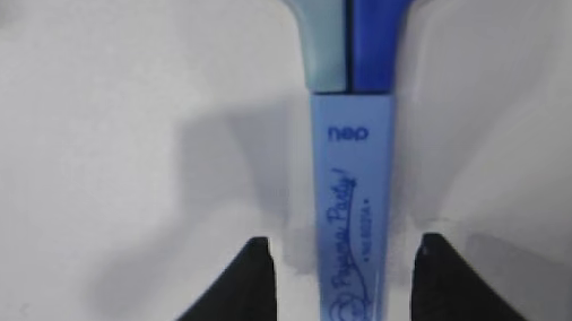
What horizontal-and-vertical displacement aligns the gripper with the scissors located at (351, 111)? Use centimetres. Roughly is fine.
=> Right 0 cm; up 3 cm
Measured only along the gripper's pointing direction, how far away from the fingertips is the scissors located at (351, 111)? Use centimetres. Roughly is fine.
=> 1 cm
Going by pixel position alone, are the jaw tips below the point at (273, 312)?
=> No
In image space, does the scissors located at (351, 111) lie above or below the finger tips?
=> Above
